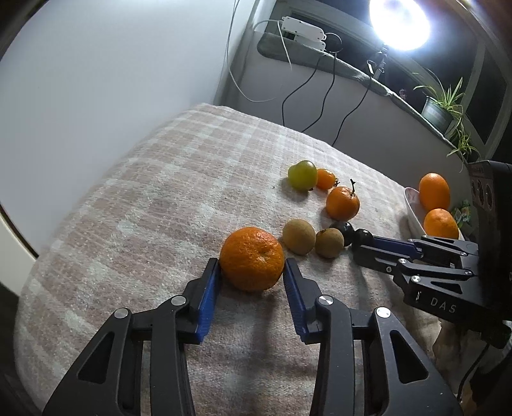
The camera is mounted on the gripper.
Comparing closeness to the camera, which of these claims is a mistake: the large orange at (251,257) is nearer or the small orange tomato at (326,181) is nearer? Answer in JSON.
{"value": "the small orange tomato is nearer"}
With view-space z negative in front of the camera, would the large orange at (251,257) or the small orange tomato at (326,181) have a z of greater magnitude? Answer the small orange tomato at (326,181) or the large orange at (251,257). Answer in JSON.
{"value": "the small orange tomato"}
